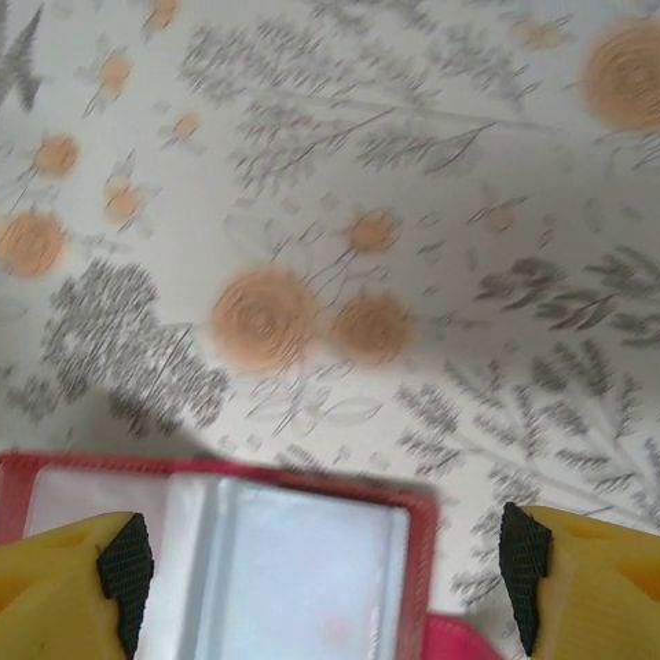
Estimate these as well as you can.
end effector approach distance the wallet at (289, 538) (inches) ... 3
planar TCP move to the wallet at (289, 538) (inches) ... left 0 and down 3
